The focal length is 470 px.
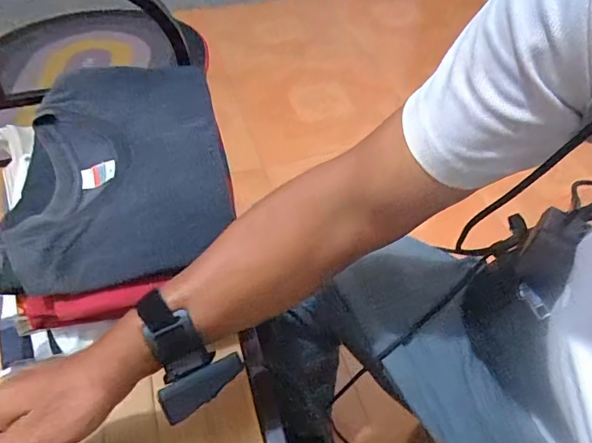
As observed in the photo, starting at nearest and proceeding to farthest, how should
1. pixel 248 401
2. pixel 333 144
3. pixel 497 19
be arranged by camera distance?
pixel 497 19 → pixel 248 401 → pixel 333 144

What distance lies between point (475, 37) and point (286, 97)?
1603mm

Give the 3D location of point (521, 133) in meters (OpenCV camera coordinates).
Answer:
(0.137, -0.053, 0.281)

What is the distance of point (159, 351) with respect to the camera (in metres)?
0.372

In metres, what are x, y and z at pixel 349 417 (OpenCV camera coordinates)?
(0.095, 0.353, 0.828)

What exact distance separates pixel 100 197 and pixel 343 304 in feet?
0.974

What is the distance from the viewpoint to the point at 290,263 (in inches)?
15.06

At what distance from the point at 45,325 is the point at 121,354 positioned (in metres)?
0.154

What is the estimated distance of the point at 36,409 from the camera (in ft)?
1.118

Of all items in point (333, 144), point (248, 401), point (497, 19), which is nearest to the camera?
point (497, 19)

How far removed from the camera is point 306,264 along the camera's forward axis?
0.387 m

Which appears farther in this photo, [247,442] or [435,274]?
[435,274]

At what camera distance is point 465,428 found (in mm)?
441

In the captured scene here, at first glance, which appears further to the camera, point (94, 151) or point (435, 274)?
point (94, 151)

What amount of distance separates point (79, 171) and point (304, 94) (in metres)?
1.412

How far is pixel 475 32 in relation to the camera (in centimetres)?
27.9

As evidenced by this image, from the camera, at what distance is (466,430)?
1.444ft

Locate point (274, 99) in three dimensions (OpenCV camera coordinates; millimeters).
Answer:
(-80, -457, 1785)

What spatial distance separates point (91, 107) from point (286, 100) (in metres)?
1.258

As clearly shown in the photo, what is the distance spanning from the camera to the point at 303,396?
68.1cm

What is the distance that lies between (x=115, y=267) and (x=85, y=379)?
130 millimetres

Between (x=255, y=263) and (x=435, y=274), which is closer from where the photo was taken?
(x=255, y=263)

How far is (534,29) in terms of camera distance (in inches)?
9.60
